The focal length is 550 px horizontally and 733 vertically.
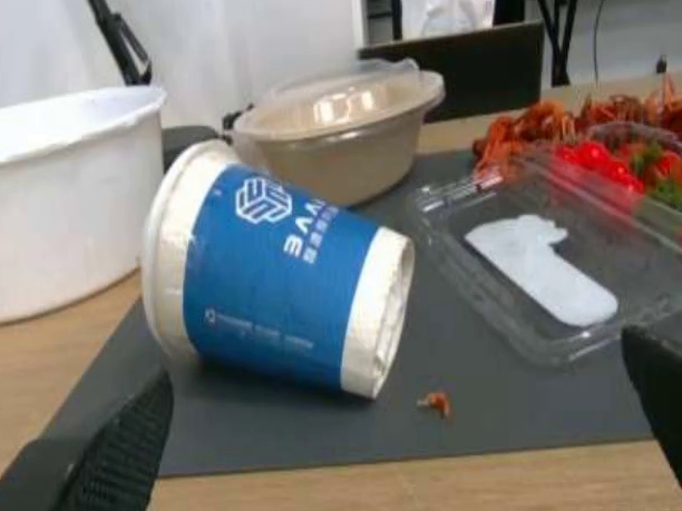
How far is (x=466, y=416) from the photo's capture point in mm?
237

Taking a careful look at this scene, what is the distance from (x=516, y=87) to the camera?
2.301ft

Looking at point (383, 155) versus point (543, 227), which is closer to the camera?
point (543, 227)

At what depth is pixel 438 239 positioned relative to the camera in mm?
376

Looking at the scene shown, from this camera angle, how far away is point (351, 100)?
0.481 meters

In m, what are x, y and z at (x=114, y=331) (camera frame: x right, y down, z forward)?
(-0.147, 0.037, 0.351)

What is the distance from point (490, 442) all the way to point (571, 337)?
0.197 ft

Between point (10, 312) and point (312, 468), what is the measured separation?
272 millimetres

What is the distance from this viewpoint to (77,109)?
53.1 centimetres

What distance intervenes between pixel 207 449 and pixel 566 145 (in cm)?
33.8

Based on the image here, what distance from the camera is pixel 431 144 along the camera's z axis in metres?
0.622

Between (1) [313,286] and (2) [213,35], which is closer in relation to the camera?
(1) [313,286]

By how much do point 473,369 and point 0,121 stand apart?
1.544 ft

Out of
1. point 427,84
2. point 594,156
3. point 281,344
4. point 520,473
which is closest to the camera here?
point 520,473

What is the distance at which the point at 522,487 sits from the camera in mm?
200

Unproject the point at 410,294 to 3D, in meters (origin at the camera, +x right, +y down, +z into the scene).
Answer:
(0.043, 0.018, 0.334)

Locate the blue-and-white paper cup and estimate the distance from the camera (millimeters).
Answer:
(276, 268), 250 millimeters

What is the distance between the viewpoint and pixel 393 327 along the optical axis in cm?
26.1
